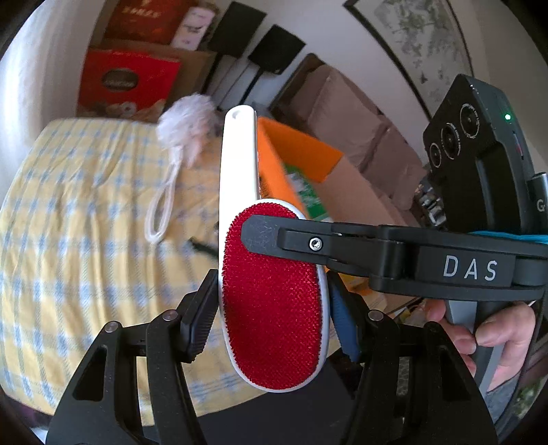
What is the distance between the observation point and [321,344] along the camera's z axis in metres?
0.082

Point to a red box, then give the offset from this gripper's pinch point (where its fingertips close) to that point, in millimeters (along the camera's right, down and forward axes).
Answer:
(127, 82), offset (-392, -409, 247)

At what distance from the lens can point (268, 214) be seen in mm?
102

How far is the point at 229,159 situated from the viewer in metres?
0.126

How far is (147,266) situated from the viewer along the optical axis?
0.574 feet

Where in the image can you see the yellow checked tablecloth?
(69, 223)

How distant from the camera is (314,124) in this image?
935 mm

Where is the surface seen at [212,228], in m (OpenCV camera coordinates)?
(-0.072, 0.009, 0.249)

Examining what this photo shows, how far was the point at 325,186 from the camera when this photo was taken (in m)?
0.489

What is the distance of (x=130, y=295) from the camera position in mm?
148

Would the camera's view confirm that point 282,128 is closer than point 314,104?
Yes

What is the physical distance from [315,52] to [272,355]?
1284 mm

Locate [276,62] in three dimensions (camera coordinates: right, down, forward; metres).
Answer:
(0.018, -0.698, 0.744)

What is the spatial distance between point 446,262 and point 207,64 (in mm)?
958

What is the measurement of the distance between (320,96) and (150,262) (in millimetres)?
1043

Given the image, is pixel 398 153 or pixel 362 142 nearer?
pixel 362 142

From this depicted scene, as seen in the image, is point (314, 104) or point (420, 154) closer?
point (314, 104)

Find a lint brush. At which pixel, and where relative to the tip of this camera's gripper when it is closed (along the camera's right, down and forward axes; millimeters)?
(271, 301), offset (0, 2, -39)

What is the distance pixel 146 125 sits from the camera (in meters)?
0.289

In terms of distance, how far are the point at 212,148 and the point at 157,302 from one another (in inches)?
10.91
